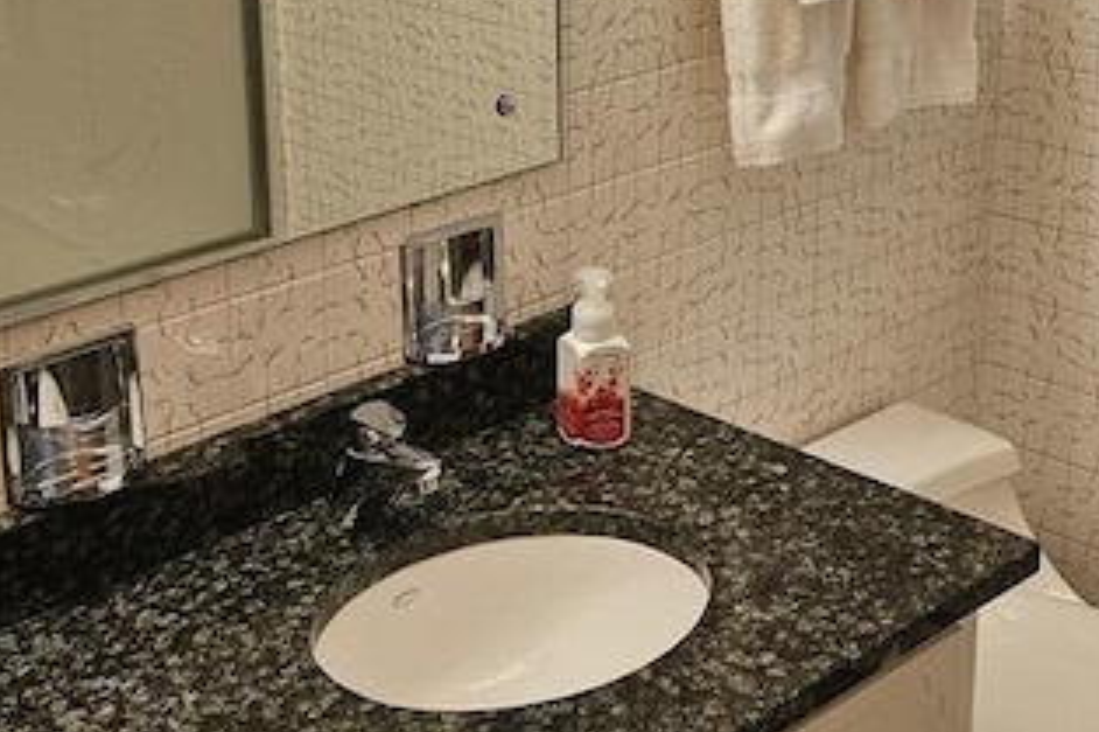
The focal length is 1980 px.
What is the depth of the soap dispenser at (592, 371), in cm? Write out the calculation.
Opposite edges: (593, 265), (593, 453)
Physical size ~ 18.3 cm
Size in the image = 453 - 265 = 188 px
Distance = focal length * physical size / size in the image = 1980 * 18.3 / 188 = 192.7 cm
